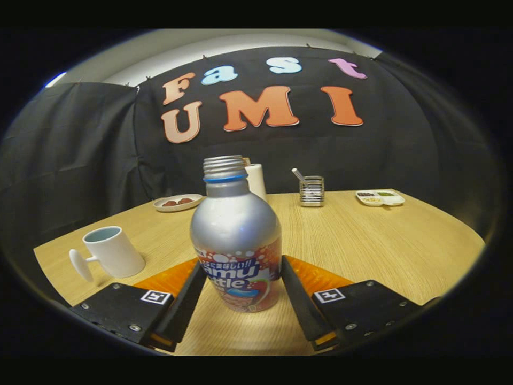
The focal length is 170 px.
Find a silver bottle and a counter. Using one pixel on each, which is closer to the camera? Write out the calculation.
Silver bottle: pixel (236, 235), depth: about 10.2 cm
Counter: pixel (373, 240), depth: about 23.0 cm
Compare the depths: 10.2 < 23.0
Closer to the camera: silver bottle
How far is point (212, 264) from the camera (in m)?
0.111
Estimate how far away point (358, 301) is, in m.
0.053
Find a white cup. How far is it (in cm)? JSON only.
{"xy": [113, 251], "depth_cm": 19.9}
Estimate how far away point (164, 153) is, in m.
1.010
